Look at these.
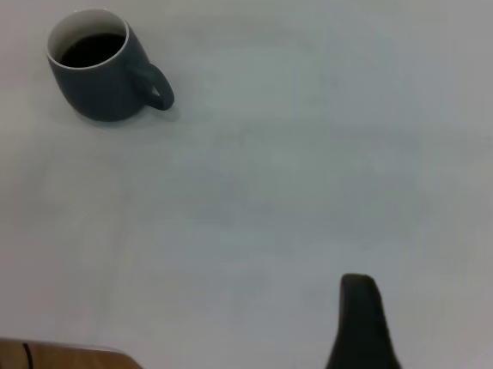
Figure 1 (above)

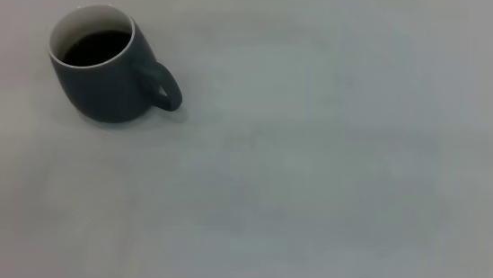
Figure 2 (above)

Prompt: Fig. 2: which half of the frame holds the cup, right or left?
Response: left

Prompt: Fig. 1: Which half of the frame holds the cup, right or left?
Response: left

